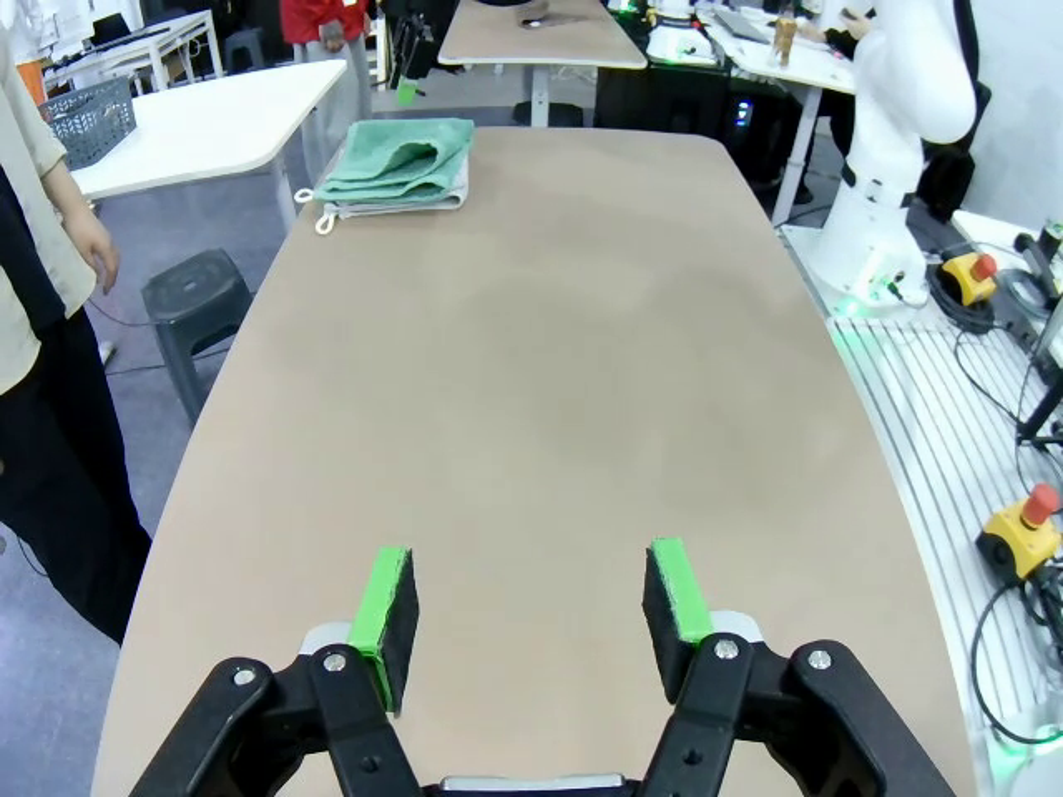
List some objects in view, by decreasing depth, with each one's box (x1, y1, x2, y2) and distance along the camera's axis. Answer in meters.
1. gray plastic stool: [224, 28, 267, 75]; 3.675 m
2. white table: [45, 12, 224, 91]; 2.598 m
3. black computer tower: [718, 76, 802, 189]; 2.467 m
4. white table: [438, 0, 646, 128]; 1.723 m
5. white table: [698, 8, 855, 226]; 1.605 m
6. gray plastic stool: [141, 249, 252, 425]; 1.336 m
7. white table: [73, 61, 345, 229]; 0.969 m
8. gray plastic basket: [40, 78, 136, 169]; 0.875 m
9. white folded cloth: [296, 156, 468, 236]; 0.710 m
10. green folded cloth: [314, 118, 475, 204]; 0.698 m

